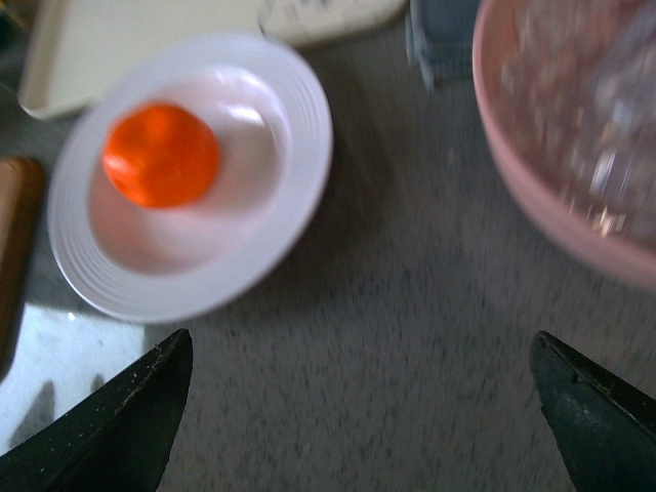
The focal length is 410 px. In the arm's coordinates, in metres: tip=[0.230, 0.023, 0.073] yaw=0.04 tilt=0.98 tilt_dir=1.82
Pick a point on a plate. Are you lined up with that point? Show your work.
Plate: at (145, 265)
Where the gripper would land if lowered vertically: (412, 393)
Gap right in the picture: about -0.169 m
Gap up in the picture: about 0.080 m
Picture right, in the arm's axes = (cos(yaw), sin(yaw)) = (cos(0.04), sin(0.04)) = (0.999, 0.040)
Picture up, in the arm's axes = (-sin(yaw), cos(yaw)) = (-0.040, 0.999)
Move = gap right * picture right + gap up * picture up = -0.169 * (0.999, 0.040) + 0.080 * (-0.040, 0.999) = (-0.172, 0.073) m
Target = tip + move = (0.230, 0.023) + (-0.172, 0.073) = (0.058, 0.096) m
Distance to move = sqrt((-0.172)^2 + 0.073^2) = 0.187 m
Lined up (within 0.02 m)? 0.187 >= 0.02, so no
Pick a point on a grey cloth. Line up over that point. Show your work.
Grey cloth: at (441, 25)
Where the gripper would land if lowered vertically: (412, 393)
Gap right in the picture: about 0.037 m
Gap up in the picture: about 0.236 m
Picture right, in the arm's axes = (cos(yaw), sin(yaw)) = (cos(0.04), sin(0.04)) = (0.999, 0.040)
Picture up, in the arm's axes = (-sin(yaw), cos(yaw)) = (-0.040, 0.999)
Move = gap right * picture right + gap up * picture up = 0.037 * (0.999, 0.040) + 0.236 * (-0.040, 0.999) = (0.028, 0.237) m
Target = tip + move = (0.230, 0.023) + (0.028, 0.237) = (0.258, 0.260) m
Distance to move = sqrt(0.028^2 + 0.237^2) = 0.239 m
Lined up before moving (within 0.02 m)? 0.239 >= 0.02, so no
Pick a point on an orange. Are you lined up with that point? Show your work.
Orange: at (160, 153)
Where the gripper would land if lowered vertically: (412, 393)
Gap right in the picture: about -0.137 m
Gap up in the picture: about 0.134 m
Picture right, in the arm's axes = (cos(yaw), sin(yaw)) = (cos(0.04), sin(0.04)) = (0.999, 0.040)
Picture up, in the arm's axes = (-sin(yaw), cos(yaw)) = (-0.040, 0.999)
Move = gap right * picture right + gap up * picture up = -0.137 * (0.999, 0.040) + 0.134 * (-0.040, 0.999) = (-0.142, 0.128) m
Target = tip + move = (0.230, 0.023) + (-0.142, 0.128) = (0.088, 0.151) m
Distance to move = sqrt((-0.142)^2 + 0.128^2) = 0.191 m
Lined up (within 0.02 m)? 0.191 >= 0.02, so no
